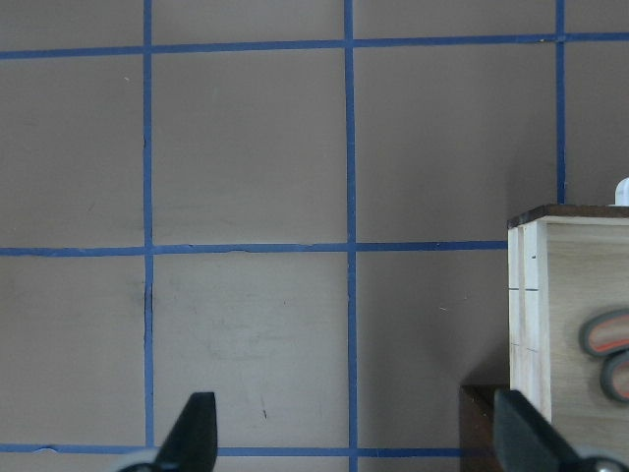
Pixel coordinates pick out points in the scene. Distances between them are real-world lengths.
1. Give an estimate of the distance between pixel (609, 74) and pixel (100, 373).
Approximately 69.5 cm.
2. Am I right that pixel (609, 74) is closer to the camera than pixel (597, 248), or not?
No.
3. I'm wondering how far pixel (413, 426) is from pixel (386, 272).
Straight line: 18.0 cm.
4. Please compute the straight-line distance between pixel (480, 425) and pixel (597, 248).
Somewhere around 20.3 cm.
5. Find the depth of pixel (100, 373).
Its depth is about 54.3 cm.
6. Camera-to-pixel (471, 103) range?
It's 53.1 cm away.
